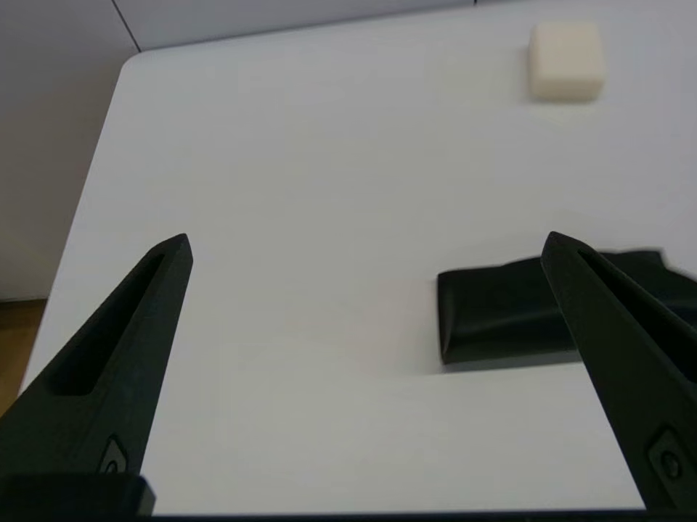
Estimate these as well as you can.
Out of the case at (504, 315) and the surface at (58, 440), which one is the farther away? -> The case at (504, 315)
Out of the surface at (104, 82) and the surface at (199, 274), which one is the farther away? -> The surface at (104, 82)
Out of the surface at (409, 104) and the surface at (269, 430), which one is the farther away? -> The surface at (409, 104)
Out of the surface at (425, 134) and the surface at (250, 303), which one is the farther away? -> The surface at (425, 134)
